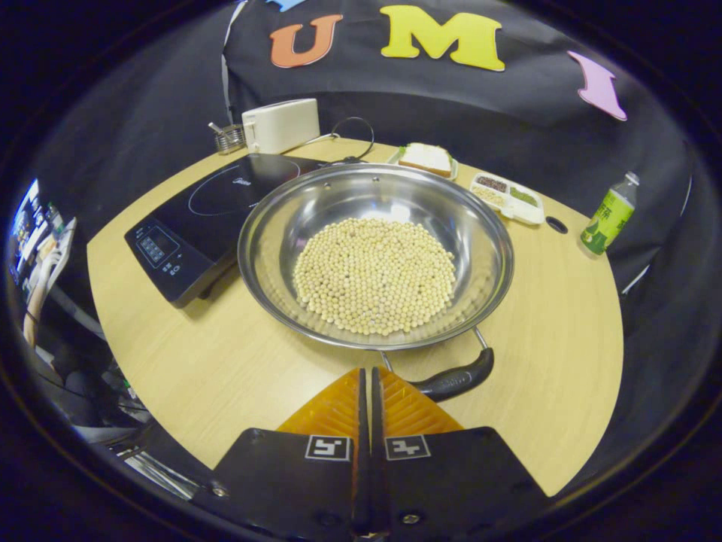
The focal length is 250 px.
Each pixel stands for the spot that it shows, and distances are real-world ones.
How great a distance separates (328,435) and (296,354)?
151 mm

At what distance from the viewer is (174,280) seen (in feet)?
0.706

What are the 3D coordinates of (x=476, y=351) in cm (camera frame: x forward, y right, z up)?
(21.4, 11.7, -9.2)

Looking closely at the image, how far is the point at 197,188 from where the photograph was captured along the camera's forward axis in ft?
1.140

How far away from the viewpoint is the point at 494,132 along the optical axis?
49.8 centimetres

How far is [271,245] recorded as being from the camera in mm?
252

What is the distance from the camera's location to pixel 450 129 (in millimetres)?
555

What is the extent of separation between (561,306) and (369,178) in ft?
1.076

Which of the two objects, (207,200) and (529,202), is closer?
(207,200)

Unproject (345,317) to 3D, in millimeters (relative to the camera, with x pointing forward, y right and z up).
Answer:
(229, -15, -50)

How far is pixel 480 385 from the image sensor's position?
7.36 inches

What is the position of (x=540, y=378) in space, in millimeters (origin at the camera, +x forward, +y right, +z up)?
(180, 190, -128)

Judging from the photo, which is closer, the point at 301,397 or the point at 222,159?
the point at 301,397

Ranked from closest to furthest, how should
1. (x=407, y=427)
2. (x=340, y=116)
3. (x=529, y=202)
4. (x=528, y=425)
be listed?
(x=407, y=427) → (x=528, y=425) → (x=529, y=202) → (x=340, y=116)

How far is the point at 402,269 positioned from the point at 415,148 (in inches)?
15.71

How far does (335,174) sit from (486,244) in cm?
21.0

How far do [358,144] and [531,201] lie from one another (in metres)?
0.477

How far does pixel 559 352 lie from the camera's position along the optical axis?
195mm

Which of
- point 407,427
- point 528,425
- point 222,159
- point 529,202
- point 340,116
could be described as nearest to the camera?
point 407,427

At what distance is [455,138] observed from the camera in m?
0.572

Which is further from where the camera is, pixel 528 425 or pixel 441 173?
pixel 441 173

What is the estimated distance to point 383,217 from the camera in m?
0.313

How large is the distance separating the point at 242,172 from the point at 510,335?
0.509 metres
